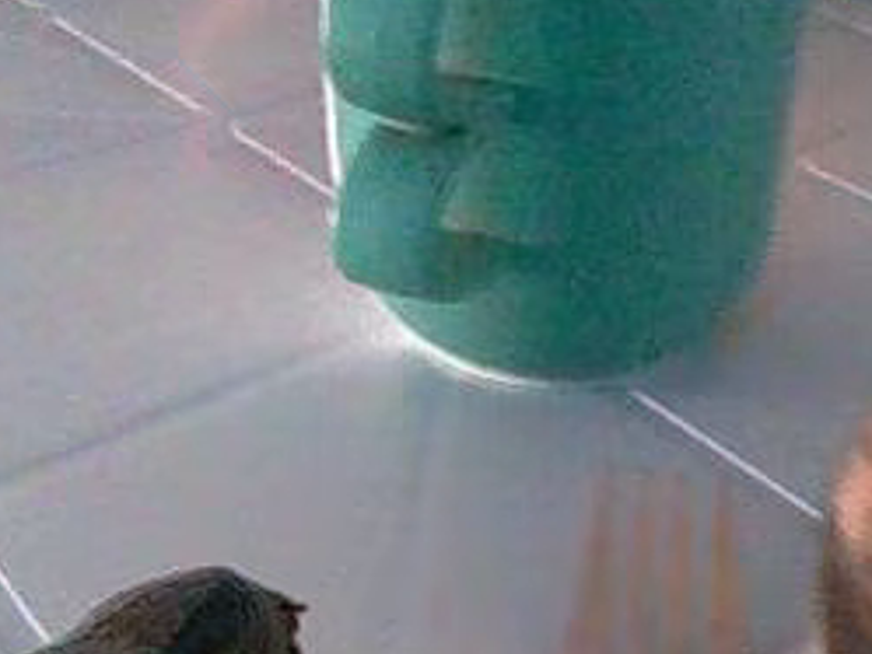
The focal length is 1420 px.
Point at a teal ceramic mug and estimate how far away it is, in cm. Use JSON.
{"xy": [565, 40], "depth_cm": 19.8}
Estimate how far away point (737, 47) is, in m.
0.207
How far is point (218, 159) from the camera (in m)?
0.315
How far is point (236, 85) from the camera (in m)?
0.355
